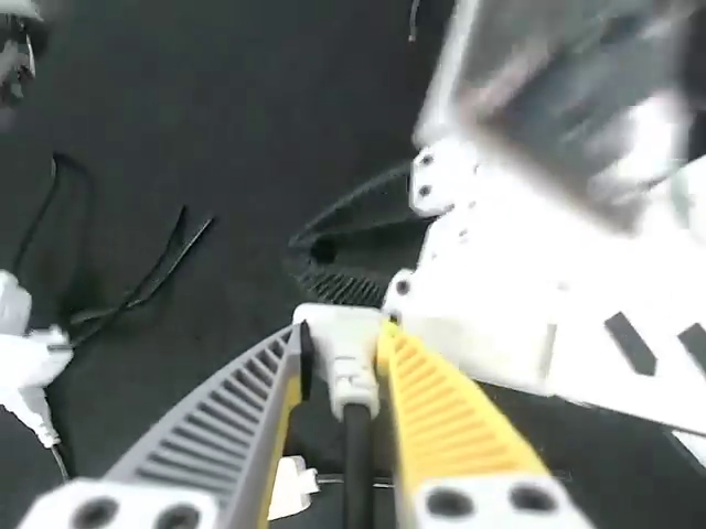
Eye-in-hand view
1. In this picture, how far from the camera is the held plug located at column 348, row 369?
12 cm
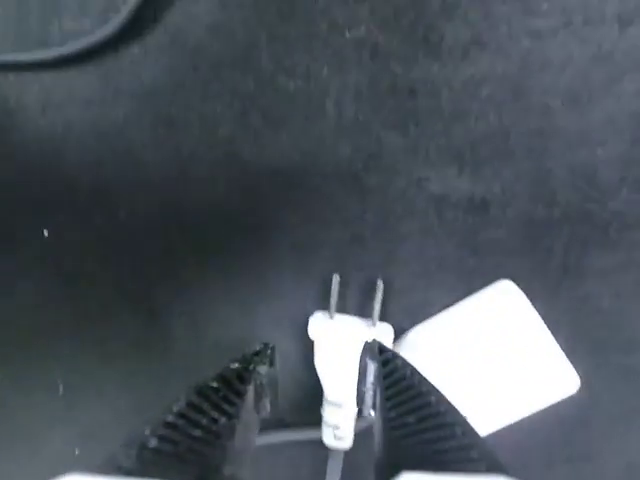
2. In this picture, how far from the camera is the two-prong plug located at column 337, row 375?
14 cm
